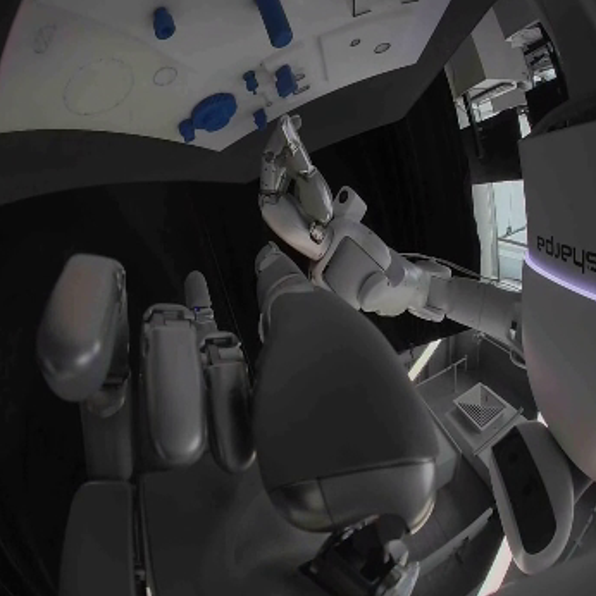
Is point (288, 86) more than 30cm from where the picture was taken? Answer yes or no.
No

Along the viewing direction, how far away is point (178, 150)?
It's roughly 32.0cm from the lens.

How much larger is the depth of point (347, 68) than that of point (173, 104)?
6.6cm farther.

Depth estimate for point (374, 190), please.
The depth is 141.2cm.

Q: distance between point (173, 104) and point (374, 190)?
Around 142.1cm.

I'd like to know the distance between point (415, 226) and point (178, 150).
That's roughly 150.6cm.

